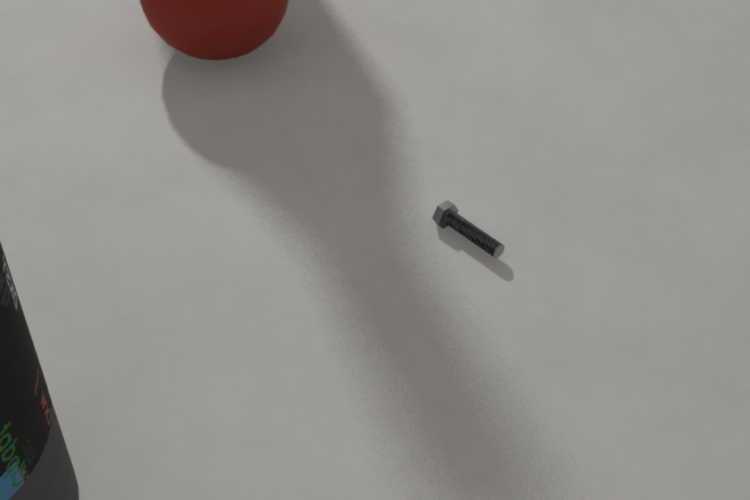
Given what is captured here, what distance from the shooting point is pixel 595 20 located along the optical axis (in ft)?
1.713

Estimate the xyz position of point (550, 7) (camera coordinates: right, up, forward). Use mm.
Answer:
(88, 121, 532)

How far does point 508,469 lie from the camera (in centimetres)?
32.8

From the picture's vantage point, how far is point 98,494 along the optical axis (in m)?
0.321

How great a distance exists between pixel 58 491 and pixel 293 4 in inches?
12.08

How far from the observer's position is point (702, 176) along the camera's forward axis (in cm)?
43.3

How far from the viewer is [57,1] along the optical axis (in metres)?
0.536

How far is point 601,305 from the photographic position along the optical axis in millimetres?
379

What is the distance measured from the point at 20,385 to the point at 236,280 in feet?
0.428

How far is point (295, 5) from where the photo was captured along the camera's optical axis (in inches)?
20.97

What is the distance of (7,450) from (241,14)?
0.249 m

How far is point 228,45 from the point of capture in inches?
18.50

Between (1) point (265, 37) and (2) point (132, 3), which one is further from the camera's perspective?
(2) point (132, 3)

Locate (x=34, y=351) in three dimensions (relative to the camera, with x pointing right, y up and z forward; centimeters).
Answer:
(-9.0, -2.7, 28.2)

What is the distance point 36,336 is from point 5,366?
4.57 inches

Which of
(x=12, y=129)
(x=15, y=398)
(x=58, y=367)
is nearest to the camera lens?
(x=15, y=398)

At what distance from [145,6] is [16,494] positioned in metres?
0.259

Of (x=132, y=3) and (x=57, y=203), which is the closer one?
(x=57, y=203)

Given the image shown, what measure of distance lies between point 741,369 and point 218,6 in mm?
258

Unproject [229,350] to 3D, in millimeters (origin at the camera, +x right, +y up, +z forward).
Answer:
(-50, -34, 364)

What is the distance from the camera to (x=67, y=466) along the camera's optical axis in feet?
1.010

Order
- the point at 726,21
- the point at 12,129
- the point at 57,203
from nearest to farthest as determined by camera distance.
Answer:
the point at 57,203 < the point at 12,129 < the point at 726,21

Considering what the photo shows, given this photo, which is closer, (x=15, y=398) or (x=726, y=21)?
(x=15, y=398)
